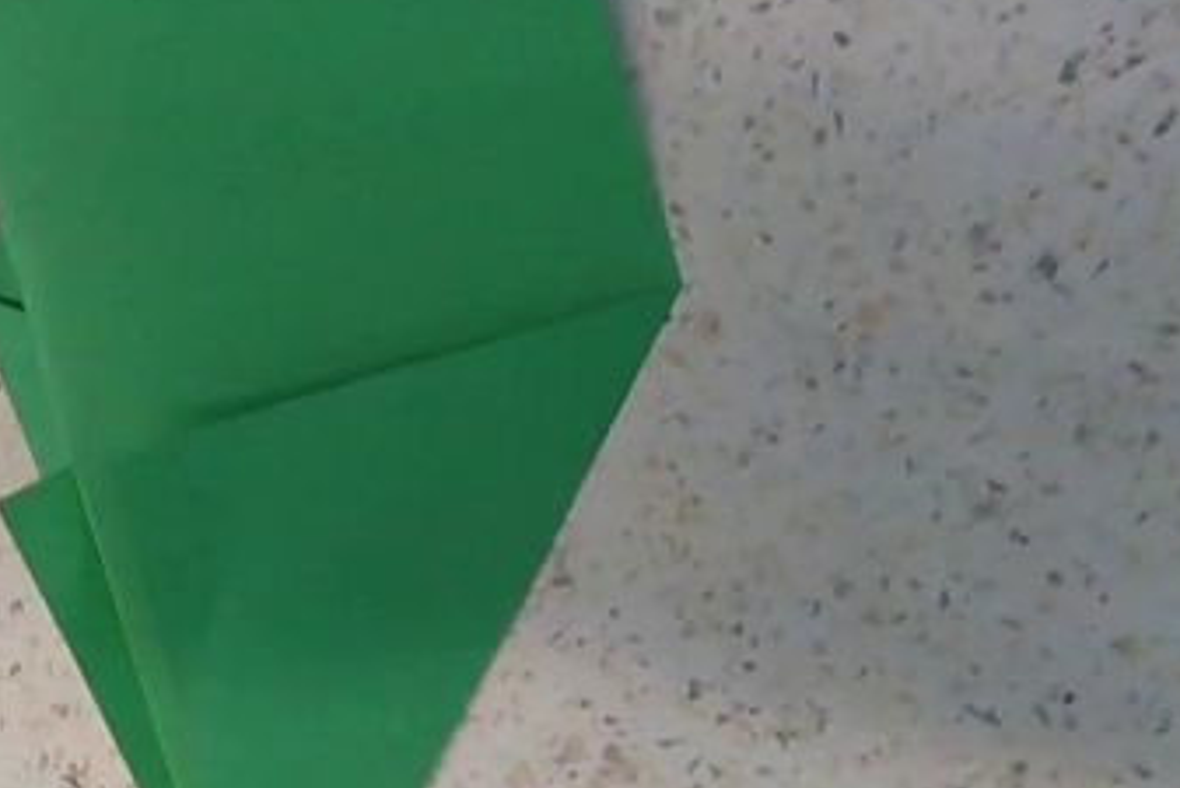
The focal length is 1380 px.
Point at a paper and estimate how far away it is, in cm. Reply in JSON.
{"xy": [285, 295], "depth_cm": 21.2}
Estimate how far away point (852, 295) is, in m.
0.212
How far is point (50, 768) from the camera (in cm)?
22.7
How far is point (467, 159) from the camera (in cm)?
21.6
